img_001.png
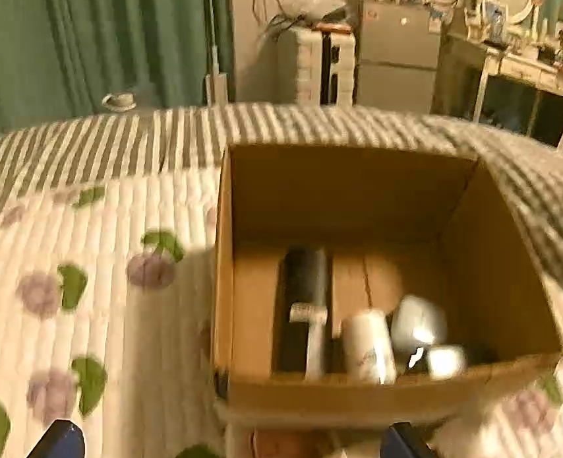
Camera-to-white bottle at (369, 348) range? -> Approximately 281 mm.
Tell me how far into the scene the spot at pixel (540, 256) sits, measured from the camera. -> Approximately 379 mm.
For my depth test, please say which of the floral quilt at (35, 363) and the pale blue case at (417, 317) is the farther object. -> The pale blue case.
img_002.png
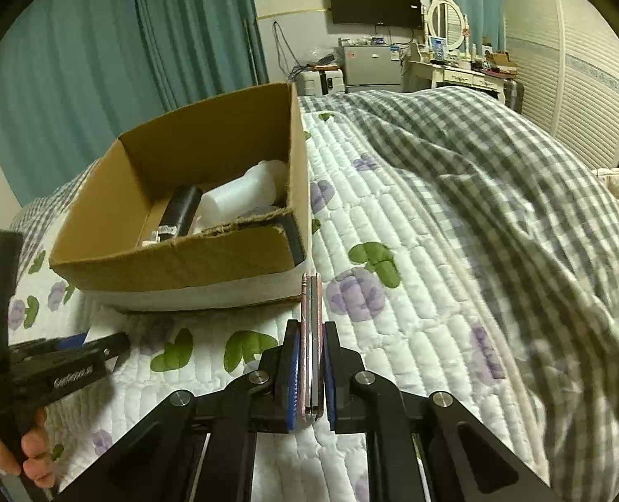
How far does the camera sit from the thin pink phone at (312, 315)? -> Approximately 106 mm.
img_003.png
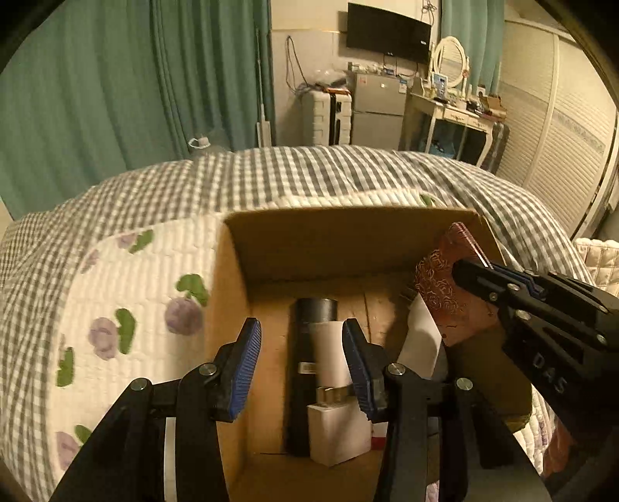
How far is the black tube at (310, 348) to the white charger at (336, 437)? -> Approximately 82 mm.
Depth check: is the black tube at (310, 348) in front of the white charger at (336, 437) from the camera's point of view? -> No.
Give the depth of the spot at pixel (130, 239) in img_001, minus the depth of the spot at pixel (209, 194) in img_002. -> 166 mm.
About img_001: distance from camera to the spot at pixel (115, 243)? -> Approximately 361 mm.
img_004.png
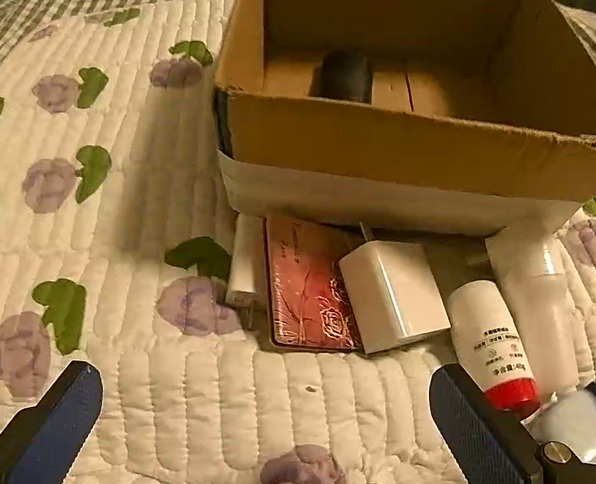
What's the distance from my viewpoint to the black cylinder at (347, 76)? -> Approximately 289 mm.
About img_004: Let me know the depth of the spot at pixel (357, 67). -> Approximately 296 mm.
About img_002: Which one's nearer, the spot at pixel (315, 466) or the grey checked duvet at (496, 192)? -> The spot at pixel (315, 466).
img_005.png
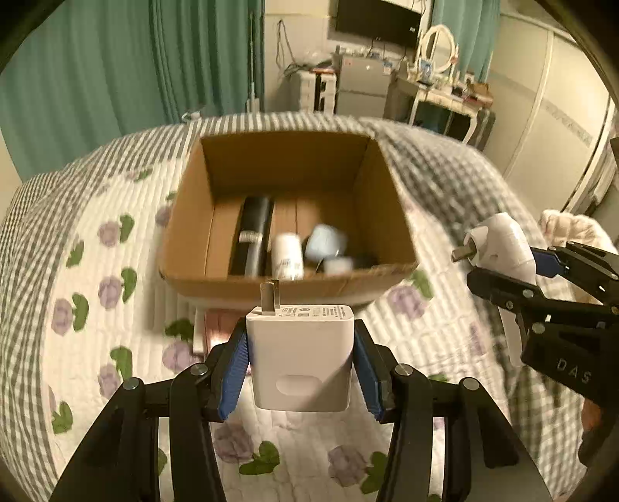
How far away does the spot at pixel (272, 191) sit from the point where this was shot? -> Approximately 340 mm.
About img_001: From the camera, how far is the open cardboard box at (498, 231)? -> Approximately 294 mm.
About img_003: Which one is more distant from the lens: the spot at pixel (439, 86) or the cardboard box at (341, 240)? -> The spot at pixel (439, 86).
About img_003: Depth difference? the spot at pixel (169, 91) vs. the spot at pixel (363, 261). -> Approximately 1090 mm.
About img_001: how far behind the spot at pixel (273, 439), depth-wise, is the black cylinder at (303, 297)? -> Approximately 91 mm.
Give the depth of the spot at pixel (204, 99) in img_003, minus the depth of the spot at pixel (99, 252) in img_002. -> 1303 mm.
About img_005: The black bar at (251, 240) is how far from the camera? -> Approximately 284 mm.
